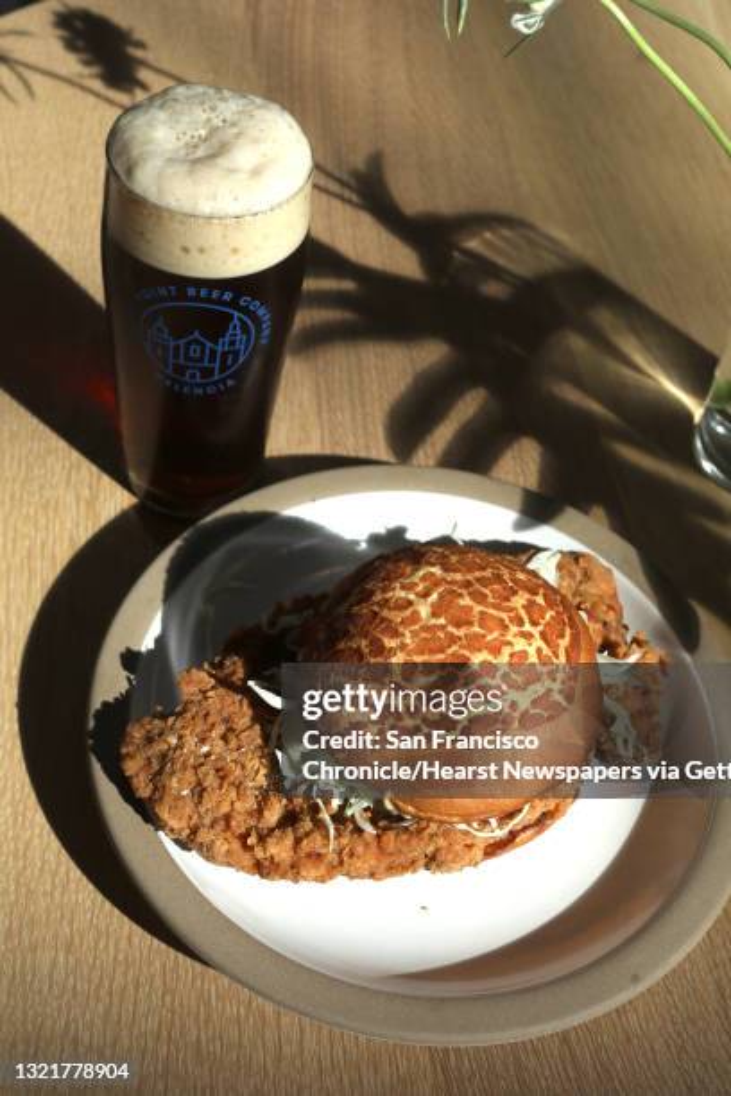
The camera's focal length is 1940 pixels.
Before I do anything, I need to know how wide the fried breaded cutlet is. That'd be about 10.9 cm.
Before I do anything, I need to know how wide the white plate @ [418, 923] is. That'd be about 25.0 cm.
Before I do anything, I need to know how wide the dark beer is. That'd be about 8.0 cm.
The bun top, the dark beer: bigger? That would be the dark beer.
